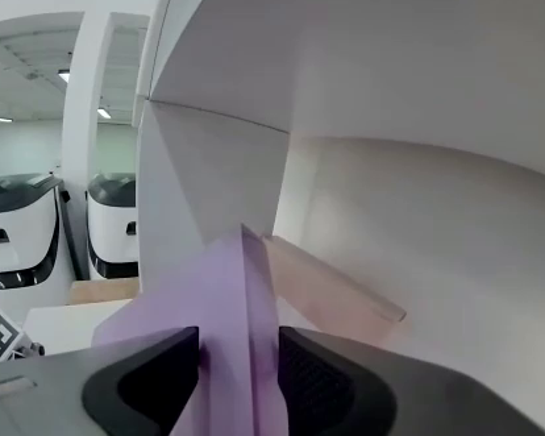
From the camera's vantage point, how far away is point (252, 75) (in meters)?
0.128

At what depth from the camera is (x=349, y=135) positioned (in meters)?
0.256

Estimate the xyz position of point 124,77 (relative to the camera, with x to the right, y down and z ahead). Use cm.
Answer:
(-213.5, -220.4, 217.3)

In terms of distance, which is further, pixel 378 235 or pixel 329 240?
pixel 329 240

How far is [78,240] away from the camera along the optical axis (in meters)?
0.990

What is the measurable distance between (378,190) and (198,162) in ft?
0.842

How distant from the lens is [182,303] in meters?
0.113

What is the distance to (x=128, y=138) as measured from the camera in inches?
147.83

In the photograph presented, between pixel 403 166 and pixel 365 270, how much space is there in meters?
0.159

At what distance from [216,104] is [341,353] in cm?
24.5

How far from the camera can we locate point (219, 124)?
245 mm

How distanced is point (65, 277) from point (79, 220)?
0.433 meters

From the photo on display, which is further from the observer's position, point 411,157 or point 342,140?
point 342,140

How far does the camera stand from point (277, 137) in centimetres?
30.5

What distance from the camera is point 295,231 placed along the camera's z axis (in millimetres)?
420

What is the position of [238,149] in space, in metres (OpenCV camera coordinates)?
(-0.046, -0.098, 0.274)

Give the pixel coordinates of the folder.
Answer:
(216, 426)
